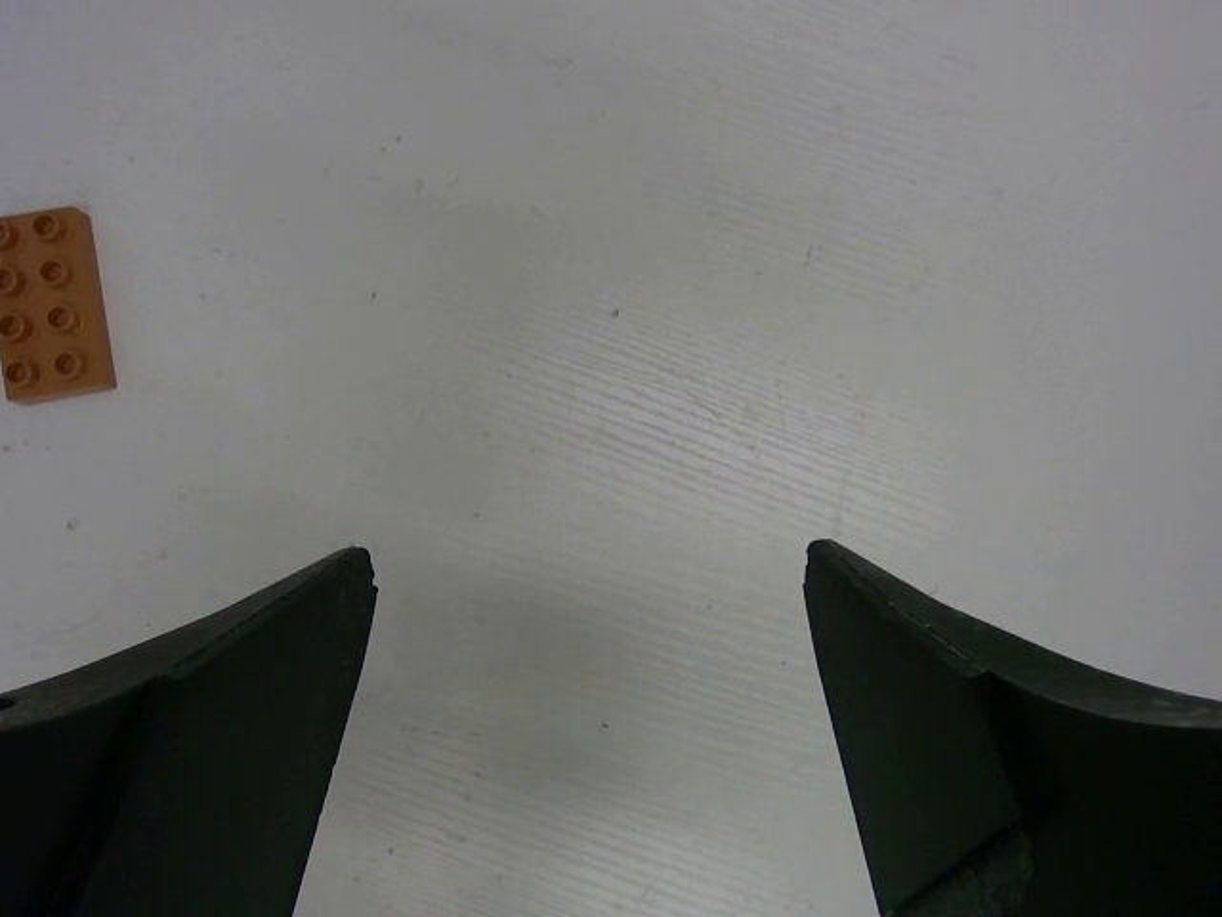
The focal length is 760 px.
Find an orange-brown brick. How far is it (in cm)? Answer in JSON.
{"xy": [52, 316], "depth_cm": 25.2}
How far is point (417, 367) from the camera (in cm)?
26.9
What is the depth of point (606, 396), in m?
0.273
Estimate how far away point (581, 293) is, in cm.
27.5
